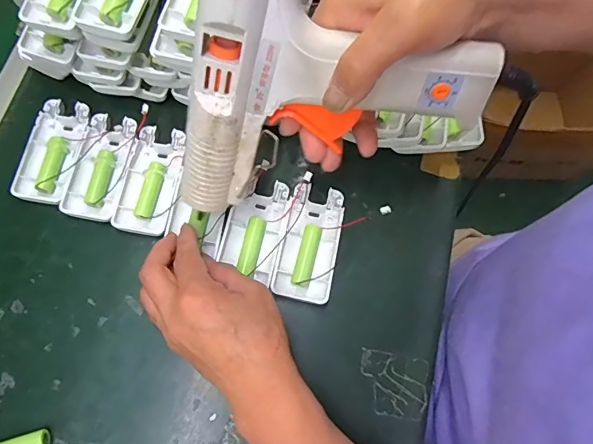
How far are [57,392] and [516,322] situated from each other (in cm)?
31.5

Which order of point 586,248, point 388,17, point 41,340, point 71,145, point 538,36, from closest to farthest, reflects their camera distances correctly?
1. point 388,17
2. point 586,248
3. point 538,36
4. point 41,340
5. point 71,145

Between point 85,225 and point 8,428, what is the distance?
16.0 cm

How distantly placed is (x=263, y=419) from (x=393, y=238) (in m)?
0.178

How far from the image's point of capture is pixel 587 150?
1.080 metres

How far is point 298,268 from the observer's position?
1.130 ft

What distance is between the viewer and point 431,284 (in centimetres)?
36.1

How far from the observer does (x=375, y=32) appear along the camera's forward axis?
0.211m

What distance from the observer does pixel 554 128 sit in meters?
1.007

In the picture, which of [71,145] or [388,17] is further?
[71,145]

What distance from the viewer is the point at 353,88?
0.226 metres

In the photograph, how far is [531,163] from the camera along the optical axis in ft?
3.719

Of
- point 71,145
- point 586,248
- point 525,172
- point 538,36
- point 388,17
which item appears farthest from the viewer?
point 525,172

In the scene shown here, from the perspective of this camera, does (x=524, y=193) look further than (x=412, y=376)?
Yes

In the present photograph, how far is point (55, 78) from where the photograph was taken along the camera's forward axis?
1.279 feet

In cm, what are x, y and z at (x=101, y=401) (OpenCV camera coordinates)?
(-14.5, 13.4, 31.5)

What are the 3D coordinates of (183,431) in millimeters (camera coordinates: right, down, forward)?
(-82, 152, 313)

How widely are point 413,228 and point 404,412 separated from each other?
14.2 centimetres

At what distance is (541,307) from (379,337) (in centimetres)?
12.4

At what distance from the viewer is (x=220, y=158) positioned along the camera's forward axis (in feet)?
0.898

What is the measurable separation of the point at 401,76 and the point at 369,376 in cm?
21.4

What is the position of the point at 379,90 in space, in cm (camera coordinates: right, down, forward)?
(4.4, -7.2, 24.4)
